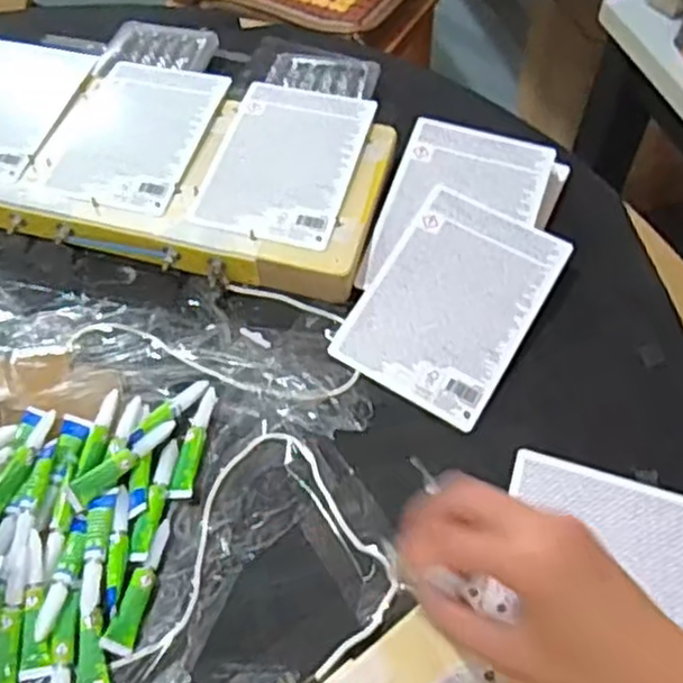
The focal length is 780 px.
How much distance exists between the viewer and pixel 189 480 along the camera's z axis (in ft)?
1.699

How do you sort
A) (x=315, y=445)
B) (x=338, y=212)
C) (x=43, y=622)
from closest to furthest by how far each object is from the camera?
(x=43, y=622), (x=315, y=445), (x=338, y=212)

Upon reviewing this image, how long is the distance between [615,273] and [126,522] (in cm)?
40.7

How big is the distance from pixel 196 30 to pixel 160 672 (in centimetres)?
58.5

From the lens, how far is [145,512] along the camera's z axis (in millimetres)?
498

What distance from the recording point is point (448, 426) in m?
0.552

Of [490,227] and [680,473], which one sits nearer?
[680,473]

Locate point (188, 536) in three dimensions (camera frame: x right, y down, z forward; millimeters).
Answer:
(-99, 124, 502)

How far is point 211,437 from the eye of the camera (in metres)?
0.538

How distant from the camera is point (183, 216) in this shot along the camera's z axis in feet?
1.975

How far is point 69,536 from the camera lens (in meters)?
0.486

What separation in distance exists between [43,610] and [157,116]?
0.404 m

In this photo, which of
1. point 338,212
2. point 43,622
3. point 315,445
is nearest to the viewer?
point 43,622

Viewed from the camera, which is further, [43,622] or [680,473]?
[680,473]

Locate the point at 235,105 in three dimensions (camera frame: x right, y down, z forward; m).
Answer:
(-0.093, -0.208, 0.663)

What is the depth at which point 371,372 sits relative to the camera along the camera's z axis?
1.867 ft

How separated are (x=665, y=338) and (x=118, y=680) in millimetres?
438

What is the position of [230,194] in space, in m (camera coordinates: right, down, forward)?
(-0.089, -0.118, 0.613)

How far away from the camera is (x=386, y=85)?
0.728m

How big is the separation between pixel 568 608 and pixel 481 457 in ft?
0.661

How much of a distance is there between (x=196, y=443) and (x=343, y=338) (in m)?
0.133

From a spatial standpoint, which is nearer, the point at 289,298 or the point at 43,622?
the point at 43,622

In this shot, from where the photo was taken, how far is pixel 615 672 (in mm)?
338
